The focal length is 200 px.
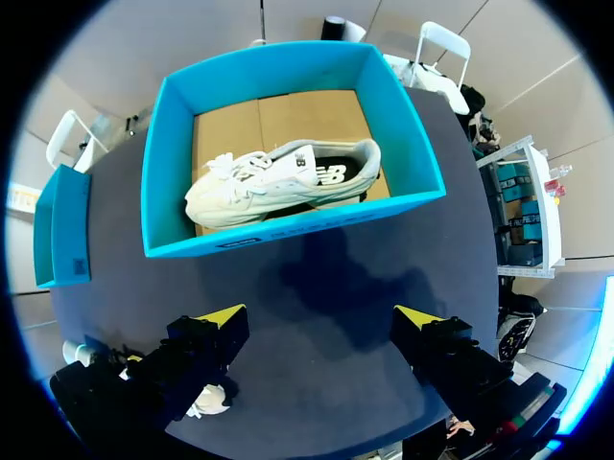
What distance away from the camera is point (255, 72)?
10.06 inches

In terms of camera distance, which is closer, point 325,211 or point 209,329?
point 209,329

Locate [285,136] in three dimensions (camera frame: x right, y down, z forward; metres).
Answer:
(-0.064, -0.182, 0.335)

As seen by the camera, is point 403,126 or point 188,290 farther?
point 188,290

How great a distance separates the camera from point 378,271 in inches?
13.44

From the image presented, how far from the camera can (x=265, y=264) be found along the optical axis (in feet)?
1.044

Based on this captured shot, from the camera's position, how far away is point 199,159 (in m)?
0.310

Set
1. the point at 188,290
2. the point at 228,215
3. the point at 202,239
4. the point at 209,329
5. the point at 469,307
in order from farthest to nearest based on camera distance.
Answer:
1. the point at 469,307
2. the point at 188,290
3. the point at 228,215
4. the point at 202,239
5. the point at 209,329

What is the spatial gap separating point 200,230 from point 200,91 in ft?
0.864

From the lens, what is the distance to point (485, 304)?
0.373 m

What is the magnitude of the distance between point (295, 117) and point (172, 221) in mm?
287

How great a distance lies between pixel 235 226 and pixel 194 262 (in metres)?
0.120

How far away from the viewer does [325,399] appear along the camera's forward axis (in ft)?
1.015

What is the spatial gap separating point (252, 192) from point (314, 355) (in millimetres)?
288

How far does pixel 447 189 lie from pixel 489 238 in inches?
7.51

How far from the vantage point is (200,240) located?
176mm

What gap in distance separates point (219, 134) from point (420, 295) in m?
0.500

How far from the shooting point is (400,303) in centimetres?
34.3

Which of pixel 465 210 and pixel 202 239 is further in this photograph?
pixel 465 210

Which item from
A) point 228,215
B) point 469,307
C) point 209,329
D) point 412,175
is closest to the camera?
point 209,329

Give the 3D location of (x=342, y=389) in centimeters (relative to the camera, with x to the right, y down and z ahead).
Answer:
(4.5, 30.7, 31.6)

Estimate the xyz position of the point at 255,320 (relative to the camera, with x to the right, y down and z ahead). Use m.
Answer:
(-0.110, 0.144, 0.309)

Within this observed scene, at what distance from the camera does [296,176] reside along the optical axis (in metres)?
0.216
